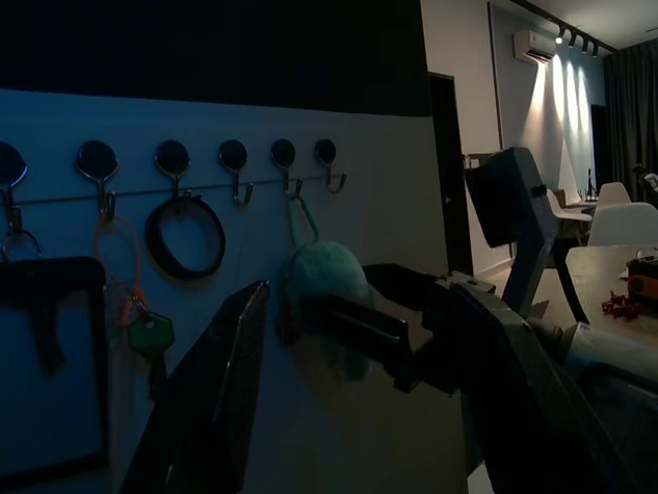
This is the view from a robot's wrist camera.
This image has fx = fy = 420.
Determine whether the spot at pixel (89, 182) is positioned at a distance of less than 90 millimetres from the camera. no
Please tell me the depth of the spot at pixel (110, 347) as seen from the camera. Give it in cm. 22.7 centimetres
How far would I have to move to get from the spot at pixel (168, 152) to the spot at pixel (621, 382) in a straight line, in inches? 11.0 inches
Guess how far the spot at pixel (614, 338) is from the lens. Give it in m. 0.217 metres
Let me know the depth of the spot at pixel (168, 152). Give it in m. 0.255 metres
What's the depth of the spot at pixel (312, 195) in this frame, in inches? 13.3 inches
